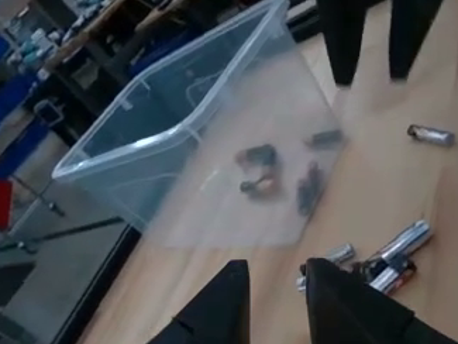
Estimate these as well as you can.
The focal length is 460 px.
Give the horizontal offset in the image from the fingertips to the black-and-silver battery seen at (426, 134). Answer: right by 14.8 centimeters
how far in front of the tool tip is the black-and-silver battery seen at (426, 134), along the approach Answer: roughly 27.0 centimeters
